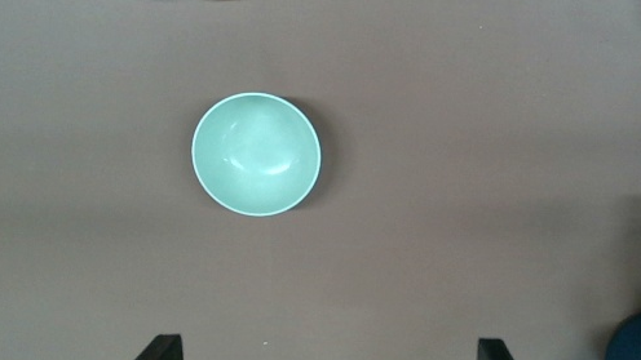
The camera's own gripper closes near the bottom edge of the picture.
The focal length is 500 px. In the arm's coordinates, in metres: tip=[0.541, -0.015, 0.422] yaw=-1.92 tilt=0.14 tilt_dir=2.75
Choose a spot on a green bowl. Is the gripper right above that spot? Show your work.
Green bowl: pixel (256, 151)
Spot straight below the gripper: (356, 125)
Error right in the picture ~ -0.118 m
Error up in the picture ~ -0.029 m
Picture right, in the arm's axes = (cos(yaw), sin(yaw)) = (cos(-1.92), sin(-1.92)) = (-0.342, -0.940)
Picture up, in the arm's axes = (-sin(yaw), cos(yaw)) = (0.940, -0.342)
Move = error right * picture right + error up * picture up = -0.118 * (-0.342, -0.940) + (-0.029) * (0.940, -0.342) = (0.013, 0.121) m
Goal = tip + move = (0.541, -0.015) + (0.013, 0.121) = (0.554, 0.106) m
Length of the move = sqrt(0.013**2 + 0.121**2) = 0.122 m
Lined up (within 0.02 m)? 0.122 >= 0.02, so no
